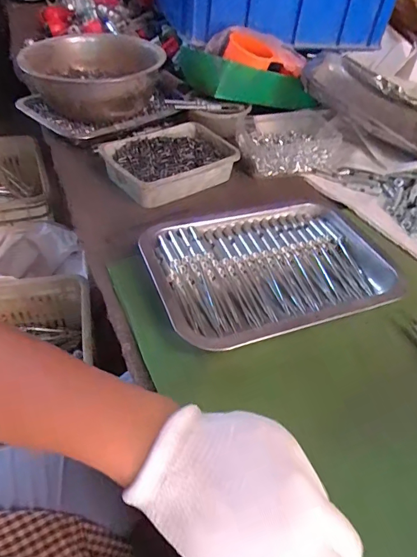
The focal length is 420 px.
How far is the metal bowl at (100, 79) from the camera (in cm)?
73.0
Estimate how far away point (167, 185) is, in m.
0.605
